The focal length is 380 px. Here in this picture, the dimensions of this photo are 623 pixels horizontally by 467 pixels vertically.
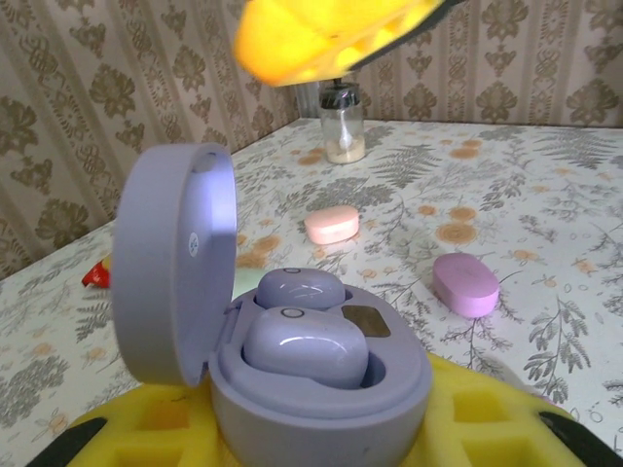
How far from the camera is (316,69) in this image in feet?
0.35

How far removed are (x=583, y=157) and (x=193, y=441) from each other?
1.913ft

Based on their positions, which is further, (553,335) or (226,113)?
(226,113)

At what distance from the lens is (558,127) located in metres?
0.58

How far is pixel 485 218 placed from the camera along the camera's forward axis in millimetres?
404

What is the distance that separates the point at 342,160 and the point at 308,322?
0.54m

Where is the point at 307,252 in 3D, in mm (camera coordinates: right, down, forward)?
(-8, 19, 401)

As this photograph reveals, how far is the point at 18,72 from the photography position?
441 millimetres

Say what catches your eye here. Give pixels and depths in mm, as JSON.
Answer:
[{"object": "purple charging case", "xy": [321, 409], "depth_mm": 51}, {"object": "pale pink case", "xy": [331, 225], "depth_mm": 396}]

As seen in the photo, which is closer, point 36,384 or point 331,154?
point 36,384

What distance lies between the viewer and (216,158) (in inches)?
2.91

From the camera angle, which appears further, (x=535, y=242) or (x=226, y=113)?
(x=226, y=113)

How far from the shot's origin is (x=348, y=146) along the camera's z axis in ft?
1.91

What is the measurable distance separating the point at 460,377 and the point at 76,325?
386 mm

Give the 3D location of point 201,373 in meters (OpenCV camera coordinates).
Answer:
(-0.019, 0.023, 0.061)

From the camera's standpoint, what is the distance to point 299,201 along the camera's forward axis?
0.51m

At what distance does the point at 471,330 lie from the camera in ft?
0.92

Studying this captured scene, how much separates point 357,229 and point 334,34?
1.043ft
